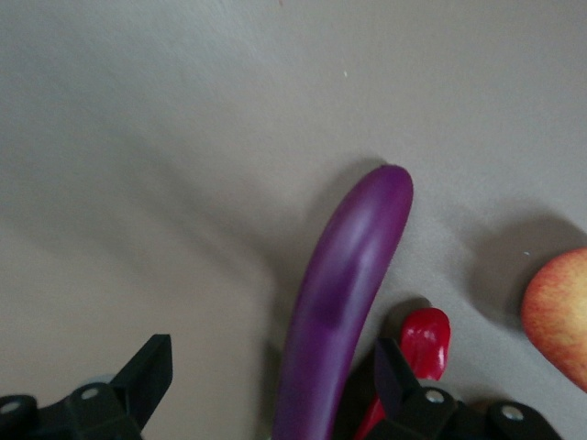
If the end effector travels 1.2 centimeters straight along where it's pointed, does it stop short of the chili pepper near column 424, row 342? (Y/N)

Y

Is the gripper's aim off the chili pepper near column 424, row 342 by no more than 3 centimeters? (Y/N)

N

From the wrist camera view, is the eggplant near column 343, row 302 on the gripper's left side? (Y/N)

N

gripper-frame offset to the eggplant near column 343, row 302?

3.4 centimeters to the right; 2.2 centimeters up; 1.5 centimeters forward

